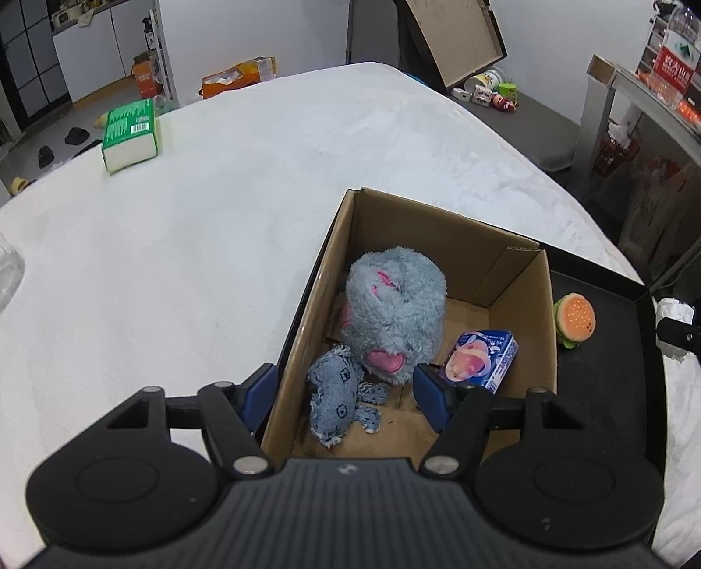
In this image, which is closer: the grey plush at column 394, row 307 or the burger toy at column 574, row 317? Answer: The grey plush is nearer.
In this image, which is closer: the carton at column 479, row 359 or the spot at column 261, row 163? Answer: The carton at column 479, row 359 is nearer.
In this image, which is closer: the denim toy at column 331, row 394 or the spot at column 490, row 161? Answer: The denim toy at column 331, row 394 is nearer.
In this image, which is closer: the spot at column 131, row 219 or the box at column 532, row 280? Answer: The box at column 532, row 280 is nearer.
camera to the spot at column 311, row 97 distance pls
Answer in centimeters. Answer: 52.2 centimeters or so.
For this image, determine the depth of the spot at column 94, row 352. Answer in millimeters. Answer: It's 250 millimeters away.
